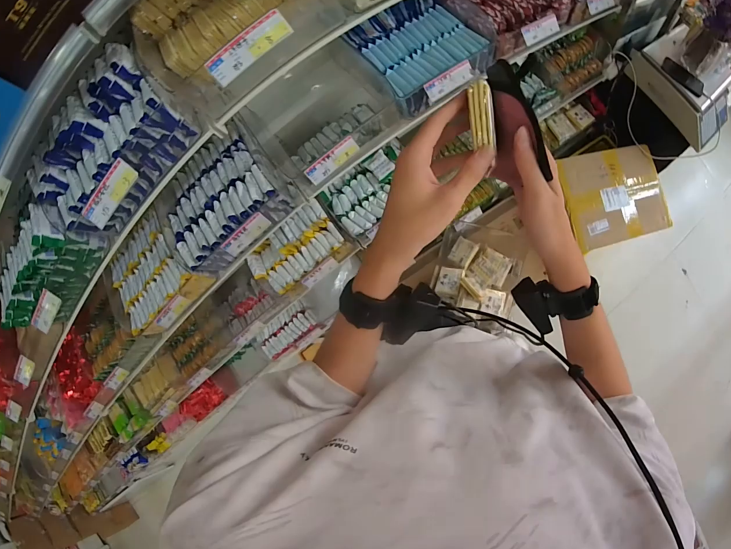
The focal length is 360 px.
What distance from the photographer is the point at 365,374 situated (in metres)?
0.403

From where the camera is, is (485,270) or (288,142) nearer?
(288,142)

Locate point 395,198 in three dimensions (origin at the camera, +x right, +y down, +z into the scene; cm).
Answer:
(2.6, -6.6, 30.6)

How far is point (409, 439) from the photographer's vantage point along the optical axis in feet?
0.884

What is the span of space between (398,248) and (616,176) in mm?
1014

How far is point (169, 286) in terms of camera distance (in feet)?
2.186

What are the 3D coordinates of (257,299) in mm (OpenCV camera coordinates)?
(-379, 85, 1207)

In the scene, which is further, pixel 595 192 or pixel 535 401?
pixel 595 192

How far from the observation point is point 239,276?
1.125 m

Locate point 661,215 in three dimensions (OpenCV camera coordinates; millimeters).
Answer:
(960, -202, 862)

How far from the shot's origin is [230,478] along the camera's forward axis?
0.680 feet

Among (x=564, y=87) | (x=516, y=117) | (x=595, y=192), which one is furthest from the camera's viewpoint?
(x=595, y=192)

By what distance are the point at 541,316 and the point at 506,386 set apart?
9.5cm

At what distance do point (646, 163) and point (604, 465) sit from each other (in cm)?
111.5

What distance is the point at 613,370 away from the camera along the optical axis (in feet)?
1.097

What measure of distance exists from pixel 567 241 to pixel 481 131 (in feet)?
0.439

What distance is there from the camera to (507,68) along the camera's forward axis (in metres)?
0.265

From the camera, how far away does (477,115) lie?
0.288 m

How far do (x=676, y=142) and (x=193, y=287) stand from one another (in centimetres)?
145.9

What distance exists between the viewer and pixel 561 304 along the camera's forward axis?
1.126ft

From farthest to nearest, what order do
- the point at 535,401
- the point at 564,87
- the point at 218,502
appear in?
the point at 564,87 > the point at 535,401 > the point at 218,502

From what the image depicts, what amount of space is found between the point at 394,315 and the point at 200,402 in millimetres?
1198

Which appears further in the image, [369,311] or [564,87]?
[564,87]
